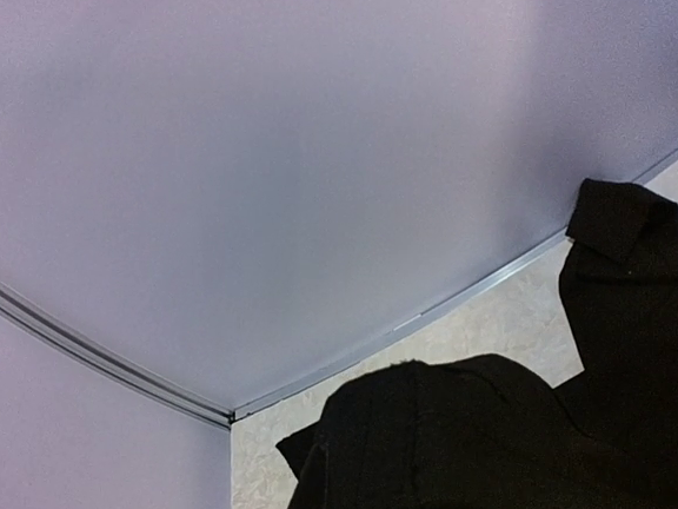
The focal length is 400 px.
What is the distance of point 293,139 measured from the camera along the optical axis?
1.162 feet

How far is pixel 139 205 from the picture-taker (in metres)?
0.378

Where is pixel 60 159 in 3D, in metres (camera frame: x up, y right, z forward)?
(0.095, -0.278, 0.328)

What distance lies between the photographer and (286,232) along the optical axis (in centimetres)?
42.4

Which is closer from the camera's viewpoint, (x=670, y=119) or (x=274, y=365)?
(x=670, y=119)

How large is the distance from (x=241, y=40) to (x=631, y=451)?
1.618 ft

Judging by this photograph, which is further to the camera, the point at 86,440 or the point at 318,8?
the point at 86,440

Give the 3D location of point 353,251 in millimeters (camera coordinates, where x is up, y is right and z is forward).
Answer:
(3, 17, 452)

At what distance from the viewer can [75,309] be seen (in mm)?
464

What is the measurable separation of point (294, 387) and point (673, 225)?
1.869 ft

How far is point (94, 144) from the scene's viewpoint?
32.5 cm

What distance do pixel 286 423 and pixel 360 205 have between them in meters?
0.361

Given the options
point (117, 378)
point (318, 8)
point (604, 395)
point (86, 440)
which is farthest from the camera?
point (117, 378)

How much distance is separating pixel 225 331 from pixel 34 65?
39.8 cm

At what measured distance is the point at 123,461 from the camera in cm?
47.6

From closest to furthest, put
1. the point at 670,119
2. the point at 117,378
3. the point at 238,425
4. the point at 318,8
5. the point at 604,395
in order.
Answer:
the point at 318,8, the point at 604,395, the point at 670,119, the point at 117,378, the point at 238,425

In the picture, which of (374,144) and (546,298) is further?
(546,298)

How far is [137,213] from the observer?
1.260 feet

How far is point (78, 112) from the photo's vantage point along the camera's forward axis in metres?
0.301

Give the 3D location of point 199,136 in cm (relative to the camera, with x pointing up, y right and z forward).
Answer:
(10.8, -12.7, 34.0)

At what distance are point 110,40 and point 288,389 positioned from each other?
0.533m

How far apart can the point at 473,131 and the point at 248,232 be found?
0.831 ft

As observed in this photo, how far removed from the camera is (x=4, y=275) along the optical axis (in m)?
0.411
